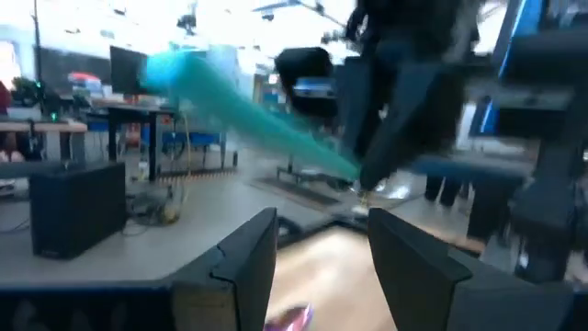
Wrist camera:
Operator: Does the camera see the point at 376,310 at a greater distance than the point at 88,66? Format: JSON
Robot: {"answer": false}
Operator: What's the camera's distance to the point at 434,305 (cm)? Format: JSON
Robot: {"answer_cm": 7}
Operator: Which lies at a shorter distance from the camera: the point at 134,56 or the point at 78,76? Format: JSON
Robot: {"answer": "point at 134,56"}
Operator: Say the depth of the point at 149,191. (in cm) Format: JSON
Robot: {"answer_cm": 307}
Operator: What's the camera's distance to the point at 325,108 (cm)? Format: JSON
Robot: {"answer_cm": 24}
